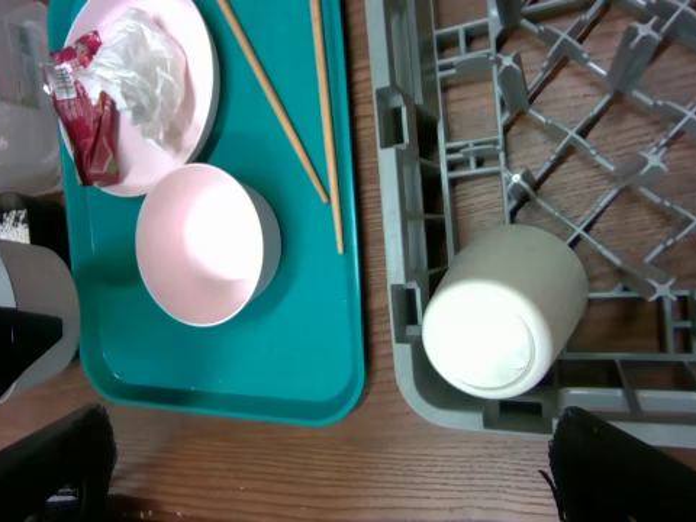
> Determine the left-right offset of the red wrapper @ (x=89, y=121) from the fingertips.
Left: 21.8 centimeters.
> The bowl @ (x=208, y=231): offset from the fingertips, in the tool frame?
Left: 10.3 centimeters, down: 6.9 centimeters, forward: 28.9 centimeters.
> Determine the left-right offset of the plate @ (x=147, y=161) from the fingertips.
Left: 16.6 centimeters.
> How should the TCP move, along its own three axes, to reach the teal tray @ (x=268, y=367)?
Left: 5.2 centimeters, down: 16.9 centimeters, forward: 24.0 centimeters.
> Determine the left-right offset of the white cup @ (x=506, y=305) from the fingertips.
Right: 7.3 centimeters.
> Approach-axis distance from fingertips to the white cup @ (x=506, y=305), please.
9.8 centimeters.
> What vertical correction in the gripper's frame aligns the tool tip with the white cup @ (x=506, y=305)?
Down: 2.7 centimeters.
